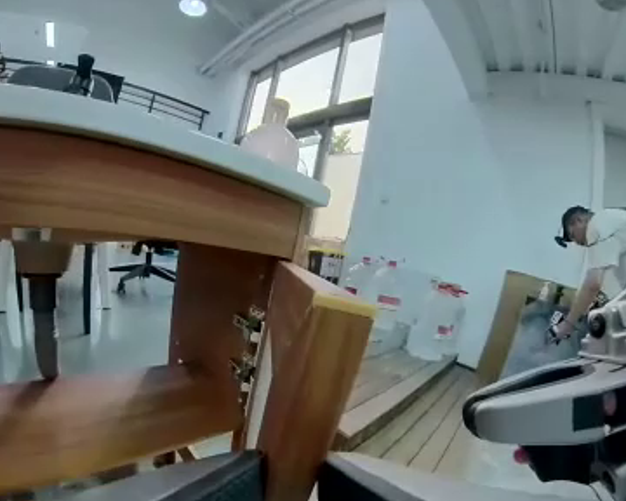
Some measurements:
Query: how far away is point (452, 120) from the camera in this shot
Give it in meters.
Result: 2.632 m
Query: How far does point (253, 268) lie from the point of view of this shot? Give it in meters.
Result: 0.391 m
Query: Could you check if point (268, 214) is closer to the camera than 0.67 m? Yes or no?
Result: yes
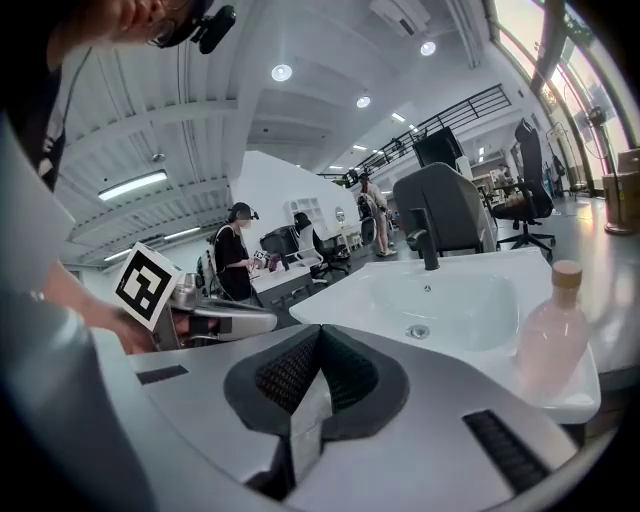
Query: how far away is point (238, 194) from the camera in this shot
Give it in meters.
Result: 2.920 m
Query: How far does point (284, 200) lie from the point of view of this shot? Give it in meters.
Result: 3.882 m
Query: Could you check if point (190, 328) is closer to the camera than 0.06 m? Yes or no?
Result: no
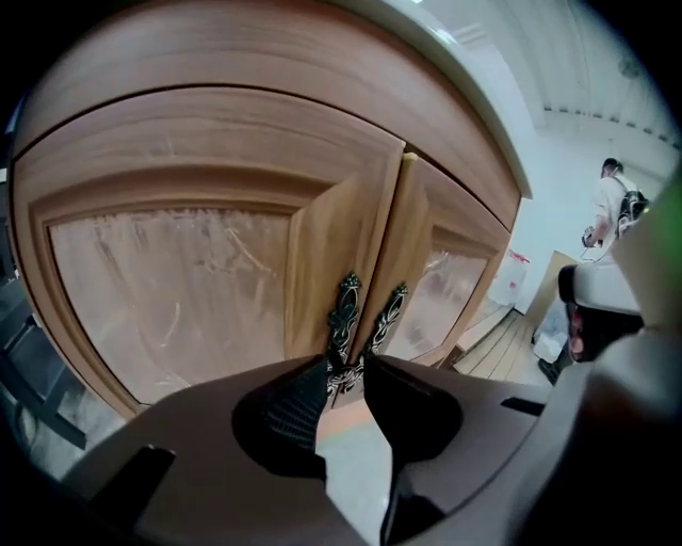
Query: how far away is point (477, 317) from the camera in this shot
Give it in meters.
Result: 0.910 m
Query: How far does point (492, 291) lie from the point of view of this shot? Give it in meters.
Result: 1.321 m
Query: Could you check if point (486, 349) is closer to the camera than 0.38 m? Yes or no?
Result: no
